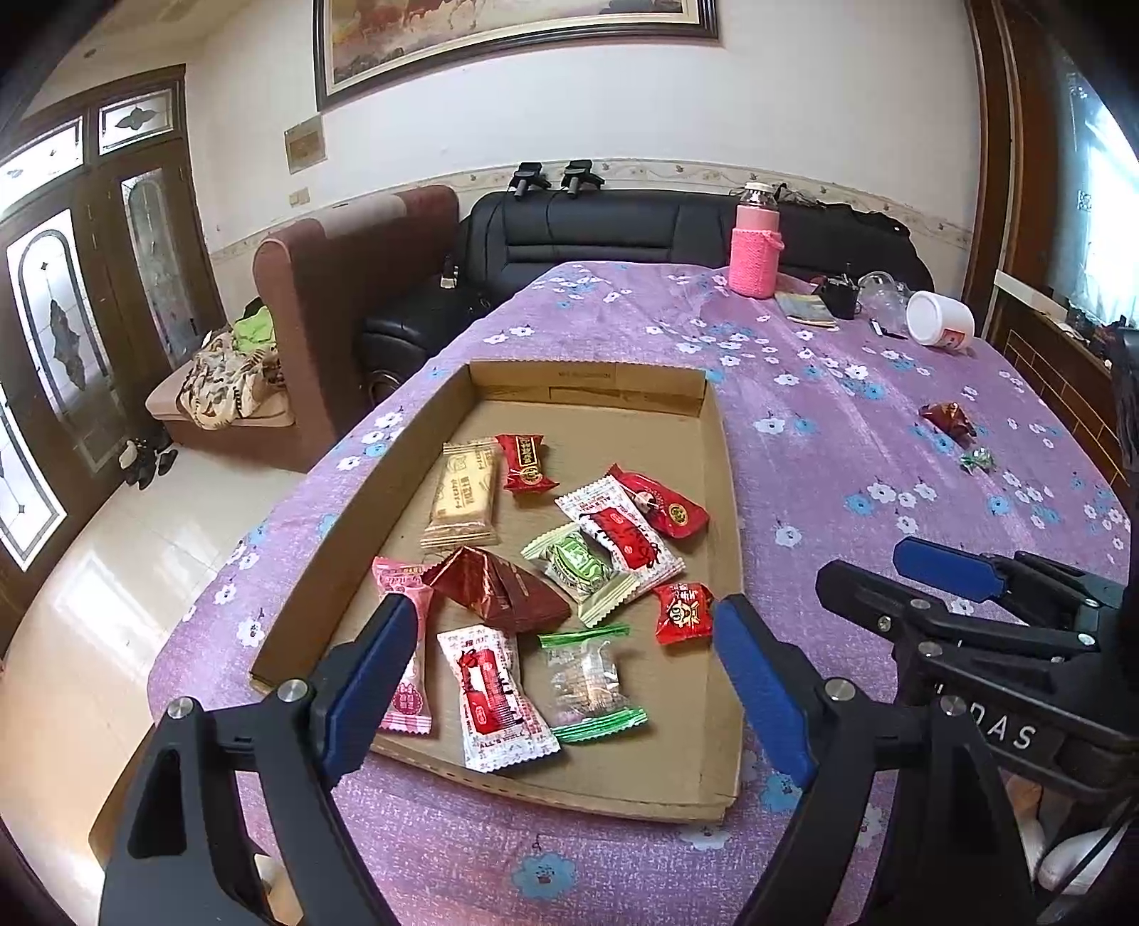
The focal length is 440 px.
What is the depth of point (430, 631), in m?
0.206
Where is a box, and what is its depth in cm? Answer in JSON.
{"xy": [646, 419], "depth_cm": 34.9}
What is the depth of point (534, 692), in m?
0.181
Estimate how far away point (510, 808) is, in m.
0.139
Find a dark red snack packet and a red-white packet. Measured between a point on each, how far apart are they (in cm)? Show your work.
Dark red snack packet: pixel (666, 509), depth ≈ 24.6 cm
Red-white packet: pixel (504, 731), depth ≈ 15.8 cm
Offset in the image plane ≈ 12.0 cm
Depth offset = 24.6 − 15.8 = 8.8 cm
Distance = √(offset in the image plane² + depth offset²) = √(12.0² + 8.8²) = 14.9 cm
